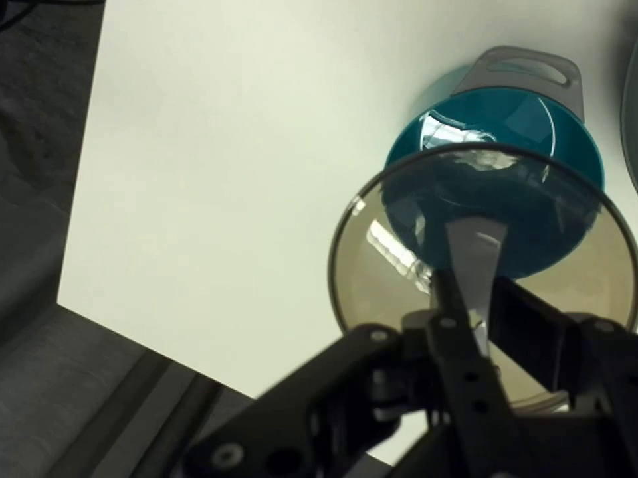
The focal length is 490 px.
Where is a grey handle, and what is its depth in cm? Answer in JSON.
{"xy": [484, 77], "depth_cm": 22.5}
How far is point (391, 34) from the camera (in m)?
0.30
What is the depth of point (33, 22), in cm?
121.2
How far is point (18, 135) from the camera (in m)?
1.38
